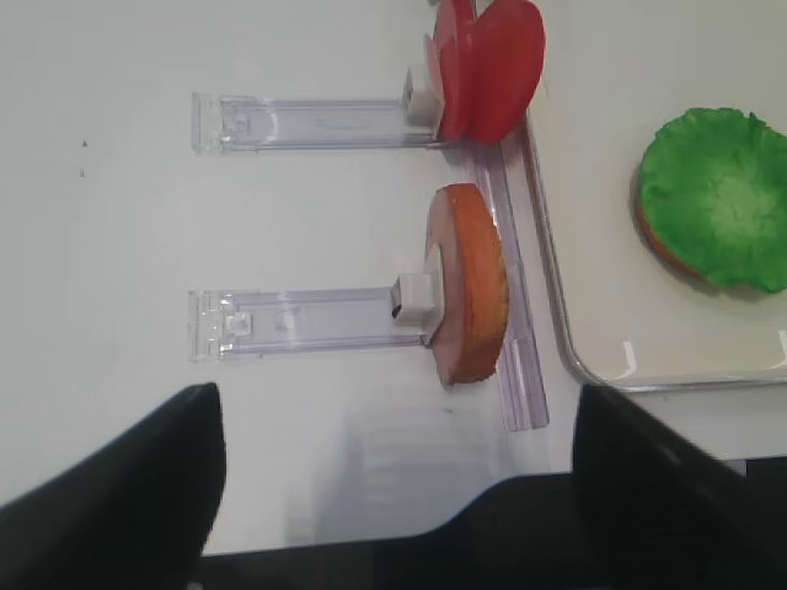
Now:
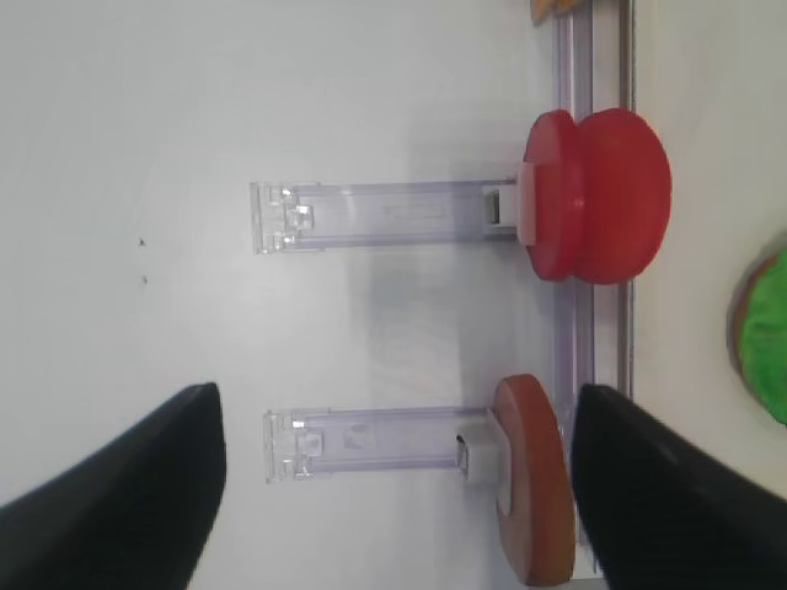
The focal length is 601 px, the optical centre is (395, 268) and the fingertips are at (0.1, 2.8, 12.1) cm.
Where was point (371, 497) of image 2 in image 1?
[305, 380]
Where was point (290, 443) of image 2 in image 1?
[217, 322]
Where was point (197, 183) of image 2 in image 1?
[143, 94]
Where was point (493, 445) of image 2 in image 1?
[425, 272]
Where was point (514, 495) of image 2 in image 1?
[447, 298]
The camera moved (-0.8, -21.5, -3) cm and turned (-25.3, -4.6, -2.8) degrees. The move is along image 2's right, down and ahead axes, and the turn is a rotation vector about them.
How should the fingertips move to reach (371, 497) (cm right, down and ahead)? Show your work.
Same point in image 1: (305, 380)
Lens distortion: small
Corrected for the turn = (305, 380) rotated by (25.3, 4.6, 2.8) degrees = (355, 107)
Shift in y = 107 - 497 = -390 px
Pixels from centre = 107 - 268 = -161 px
Depth = (focal length × move down - pixels from centre × move ahead) / shift = (601 × (-21.5) - (-161) × (-3)) / (-390) = (-12921.5 - 483) / (-390) = -13404.5 / (-390) = 34.4 cm
Right of the camera = (x - centre x) × depth / focal length = (371 - 395) × 34.4 / 601 = -1.4 cm
Down from the camera = (y - centre y) × depth / focal length = (497 - 268) × 34.4 / 601 = 13.1 cm
From the fingertips = (right, down, depth) - fingertips = (-1.4, 13.1, 34.4) - (0.1, 2.8, 12.1) = (-1.5, 10.3, 22.3) cm
Between the fingers? no
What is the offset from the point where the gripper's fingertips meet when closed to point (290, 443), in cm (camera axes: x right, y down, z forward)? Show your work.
Same point in image 1: (217, 322)
Lens distortion: small
Corrected for the turn = (217, 322) rotated by (25.3, 4.6, 2.8) degrees = (264, 41)
Shift in y = 41 - 443 = -402 px
Pixels from centre = 41 - 268 = -227 px
Depth = (focal length × move down - pixels from centre × move ahead) / shift = (601 × (-21.5) - (-227) × (-3)) / (-402) = (-12921.5 - 681) / (-402) = -13602.5 / (-402) = 33.8 cm
Right of the camera = (x - centre x) × depth / focal length = (290 - 395) × 33.8 / 601 = -5.9 cm
Down from the camera = (y - centre y) × depth / focal length = (443 - 268) × 33.8 / 601 = 9.8 cm
From the fingertips = (right, down, depth) - fingertips = (-5.9, 9.8, 33.8) - (0.1, 2.8, 12.1) = (-6.0, 7.0, 21.7) cm
Between the fingers? no
